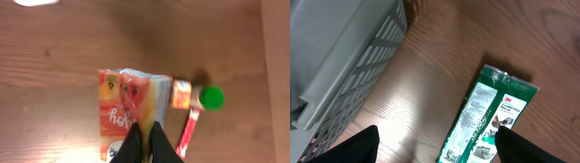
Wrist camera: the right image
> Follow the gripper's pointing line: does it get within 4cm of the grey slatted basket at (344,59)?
no
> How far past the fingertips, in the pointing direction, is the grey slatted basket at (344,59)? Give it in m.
0.062
